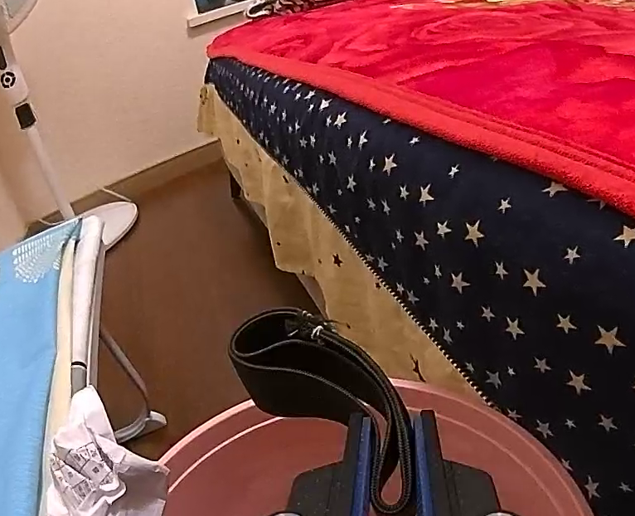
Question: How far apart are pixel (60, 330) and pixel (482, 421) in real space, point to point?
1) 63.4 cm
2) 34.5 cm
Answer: 2

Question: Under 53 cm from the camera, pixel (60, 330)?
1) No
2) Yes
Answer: 2

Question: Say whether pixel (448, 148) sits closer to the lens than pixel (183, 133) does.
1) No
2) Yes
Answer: 2

